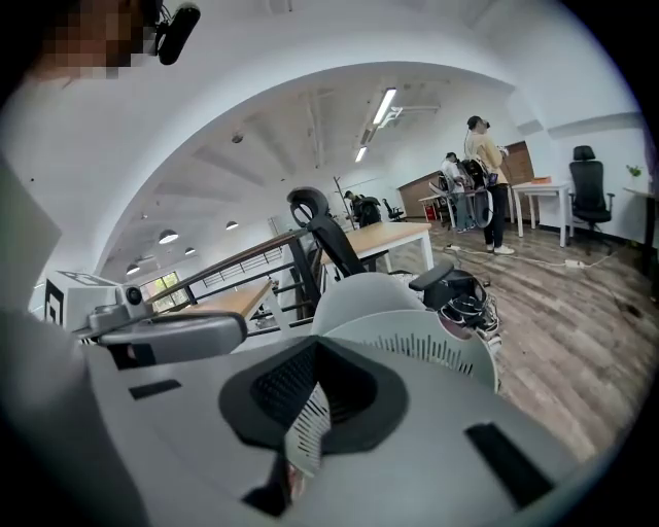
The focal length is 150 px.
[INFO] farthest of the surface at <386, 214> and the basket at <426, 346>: the surface at <386, 214>
